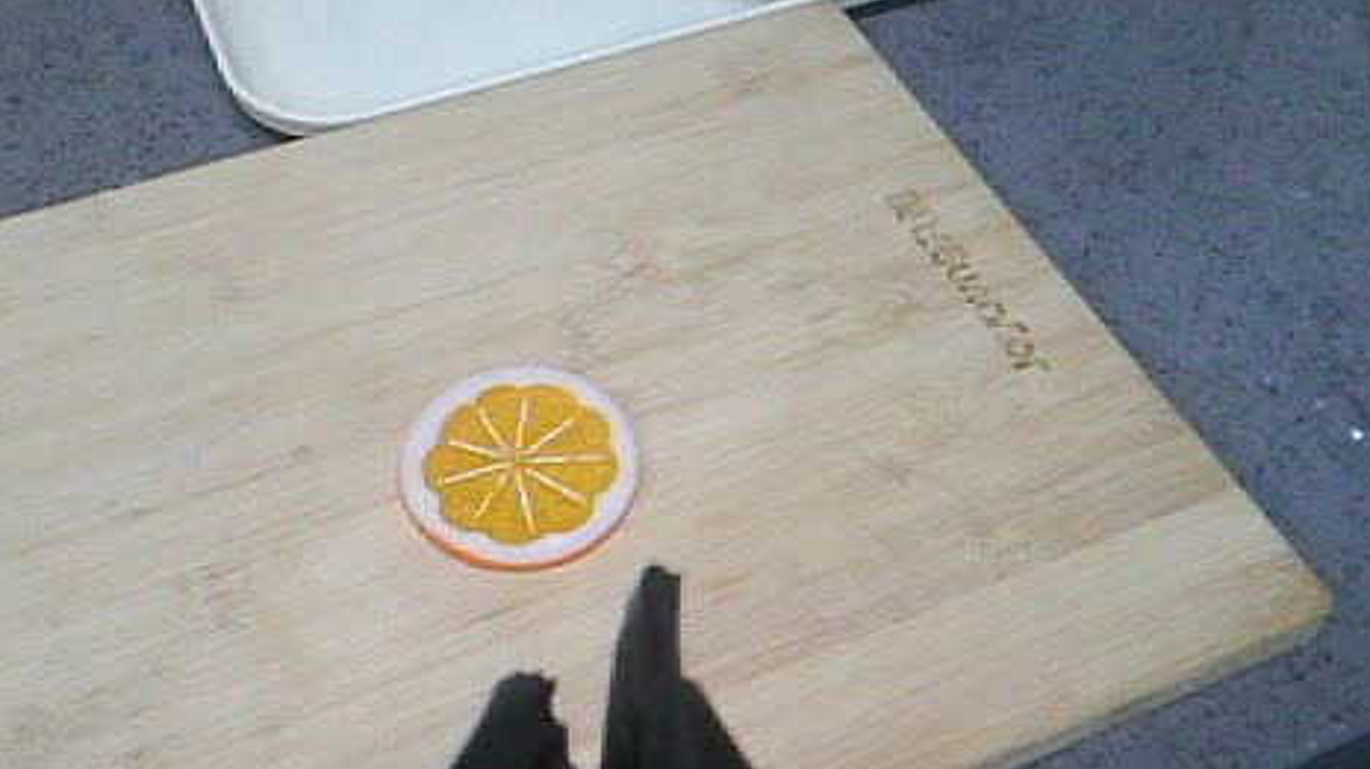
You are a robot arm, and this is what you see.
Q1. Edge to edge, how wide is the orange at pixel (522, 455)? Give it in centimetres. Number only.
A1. 5.6

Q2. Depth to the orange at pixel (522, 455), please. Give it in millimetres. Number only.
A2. 343

